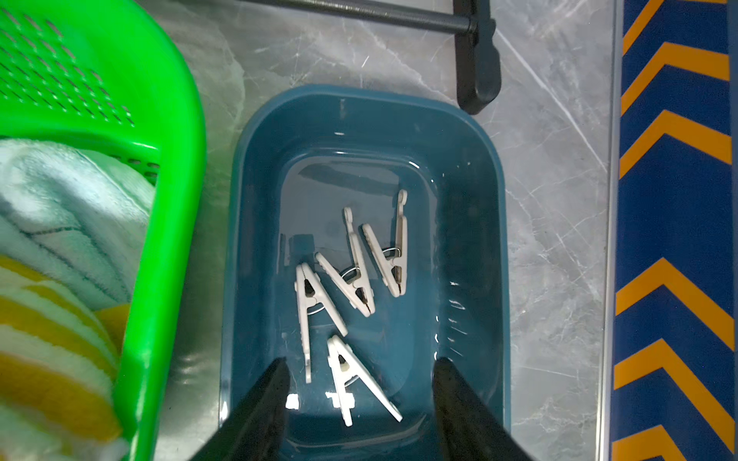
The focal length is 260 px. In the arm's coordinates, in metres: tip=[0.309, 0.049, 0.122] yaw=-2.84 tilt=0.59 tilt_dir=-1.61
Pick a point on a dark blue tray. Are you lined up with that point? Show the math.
Dark blue tray: at (463, 159)
Going straight down, the gripper lands at: (333, 310)
Error right in the image ≈ 0.089 m
Error up in the image ≈ 0.104 m
Image right, in the arm's axes = (cos(yaw), sin(yaw)) = (cos(-2.84), sin(-2.84)) = (-0.955, -0.297)
Image up, in the arm's axes = (-sin(yaw), cos(yaw)) = (0.297, -0.955)
Move = error right × image right + error up × image up = 0.089 × (-0.955, -0.297) + 0.104 × (0.297, -0.955) = (-0.054, -0.126) m
Target = tip + move = (0.309, 0.049) + (-0.054, -0.126) = (0.255, -0.077) m
Distance to move = √((-0.054)² + (-0.126)²) = 0.137 m
Lined up (within 0.02 m)? 0.137 ≥ 0.02, so no
